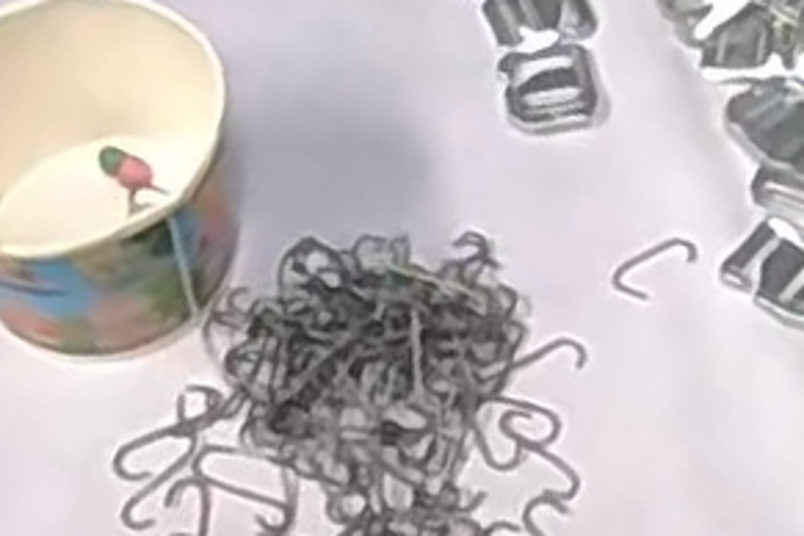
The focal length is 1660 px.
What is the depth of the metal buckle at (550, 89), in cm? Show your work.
Endpoints: (502, 90), (601, 91)
Real size ≈ 3.4 cm
Size in the image = sqrt((601 - 502)^2 + (91 - 90)^2) = 99 px
Depth = focal length * real size / size in the image = 1660 * 3.4 / 99 = 57.0 cm
